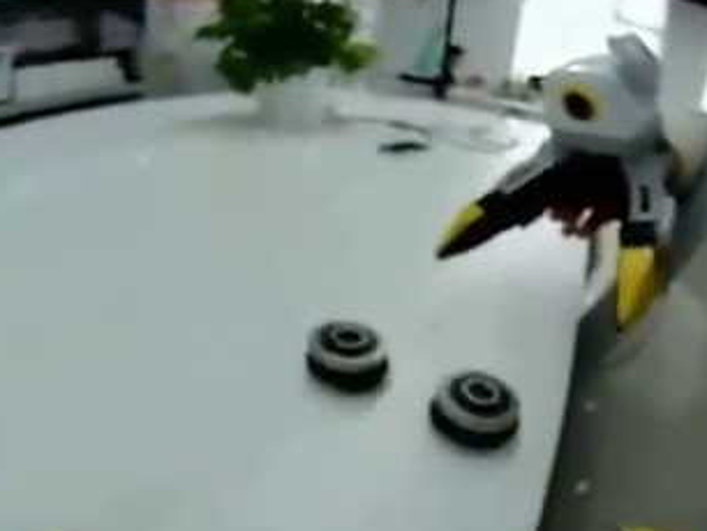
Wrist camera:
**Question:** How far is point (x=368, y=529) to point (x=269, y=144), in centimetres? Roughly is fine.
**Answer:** Roughly 70 centimetres.

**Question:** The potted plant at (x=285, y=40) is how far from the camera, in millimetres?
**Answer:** Roughly 857 millimetres.

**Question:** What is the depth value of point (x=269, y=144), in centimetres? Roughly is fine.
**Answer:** Roughly 79 centimetres.

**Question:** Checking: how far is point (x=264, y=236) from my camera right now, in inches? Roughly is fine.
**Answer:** Roughly 16 inches.

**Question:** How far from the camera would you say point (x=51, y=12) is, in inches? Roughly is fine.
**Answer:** Roughly 81 inches.

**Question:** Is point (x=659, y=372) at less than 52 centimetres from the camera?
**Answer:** Yes.

